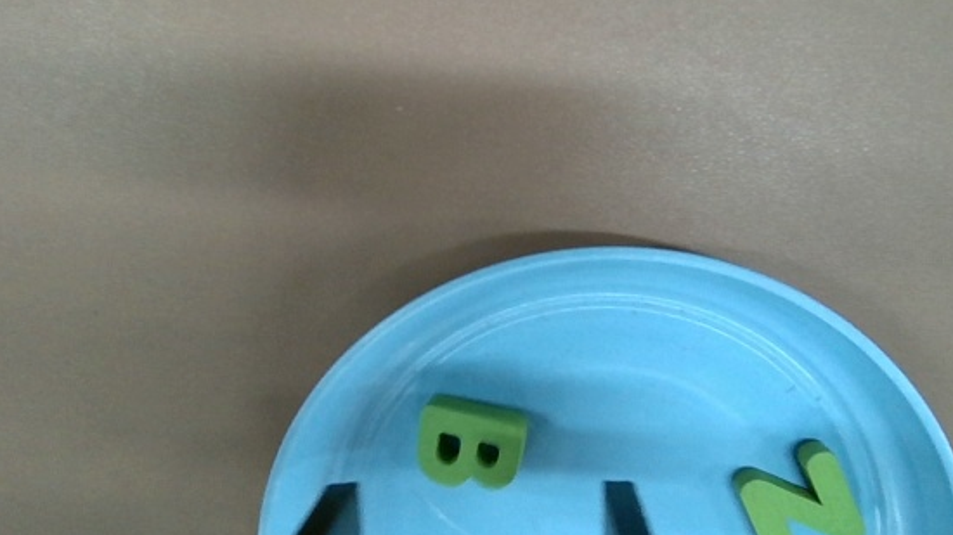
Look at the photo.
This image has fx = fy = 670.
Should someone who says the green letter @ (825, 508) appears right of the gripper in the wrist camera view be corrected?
no
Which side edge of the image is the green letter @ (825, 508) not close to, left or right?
left
